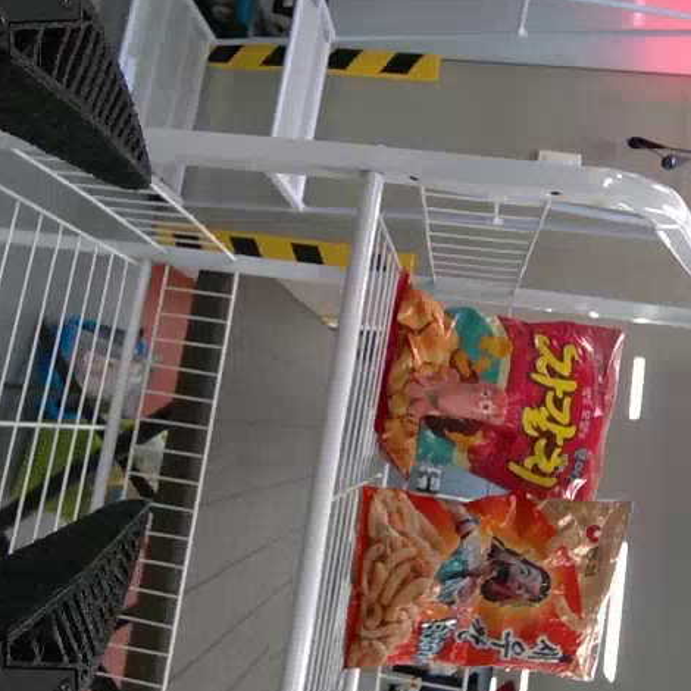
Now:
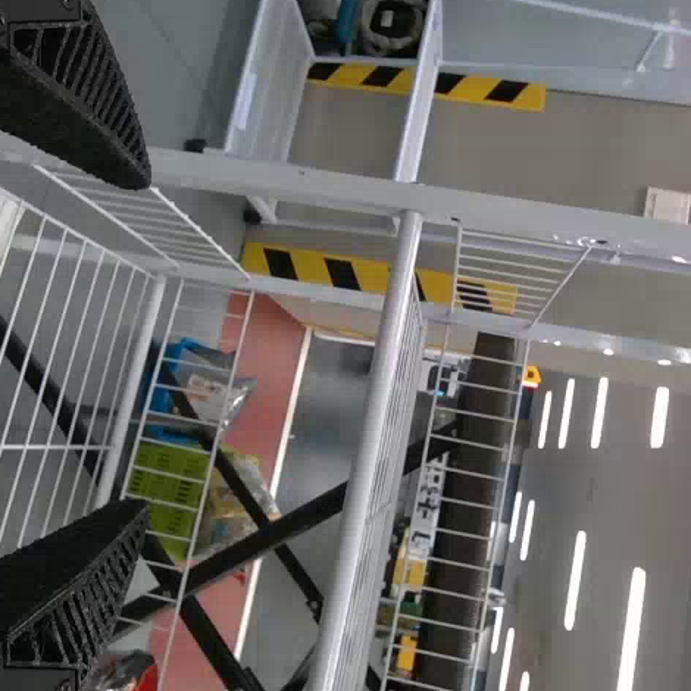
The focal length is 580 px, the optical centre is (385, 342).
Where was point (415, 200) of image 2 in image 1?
[376, 160]
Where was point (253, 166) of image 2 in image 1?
[218, 138]
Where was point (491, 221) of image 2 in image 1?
[449, 178]
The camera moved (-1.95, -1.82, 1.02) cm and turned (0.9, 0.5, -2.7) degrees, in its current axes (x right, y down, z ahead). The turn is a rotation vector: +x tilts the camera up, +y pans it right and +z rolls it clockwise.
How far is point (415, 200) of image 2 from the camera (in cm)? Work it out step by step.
Match in image 1: (376, 160)
Lens distortion: small
With the camera's turn undone = (376, 160) rotated by (-0.9, -0.5, 2.7) degrees = (379, 170)
Parallax in x = 379 - 415 = -36 px
Pixels from centre = 379 - 385 = -6 px
Depth = (focal length × move right - pixels from centre × move ahead) / parallax = (580 × (-1.95) - (-6) × 1.02) / (-36) = (-1131 - (-6.12)) / (-36) = -1124.88 / (-36) = 31.2 cm
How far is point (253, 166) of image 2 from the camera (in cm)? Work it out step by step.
Match in image 1: (218, 138)
Lens distortion: small
With the camera's turn undone = (218, 138) rotated by (-0.9, -0.5, 2.7) degrees = (223, 140)
Parallax in x = 223 - 253 = -30 px
Pixels from centre = 223 - 385 = -162 px
Depth = (focal length × move right - pixels from centre × move ahead) / parallax = (580 × (-1.95) - (-162) × 1.02) / (-30) = (-1131 - (-165.24)) / (-30) = -965.76 / (-30) = 32.2 cm
